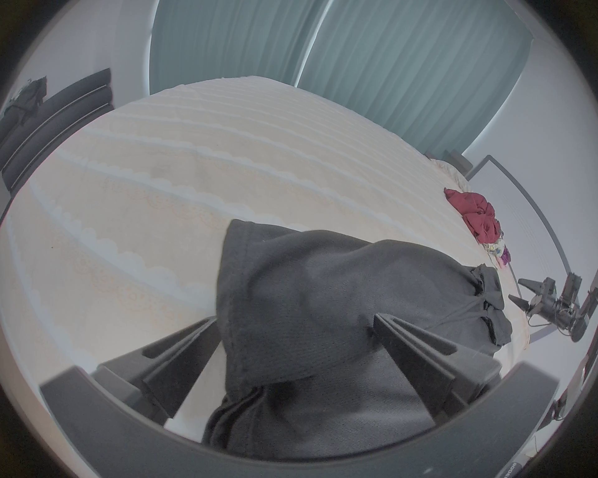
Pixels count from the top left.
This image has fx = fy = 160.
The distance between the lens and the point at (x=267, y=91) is 486 mm.
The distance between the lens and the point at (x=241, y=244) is 113 mm.
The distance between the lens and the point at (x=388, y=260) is 155 mm.
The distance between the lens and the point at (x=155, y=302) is 75 mm.
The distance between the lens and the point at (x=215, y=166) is 156 mm.
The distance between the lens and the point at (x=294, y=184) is 181 mm.
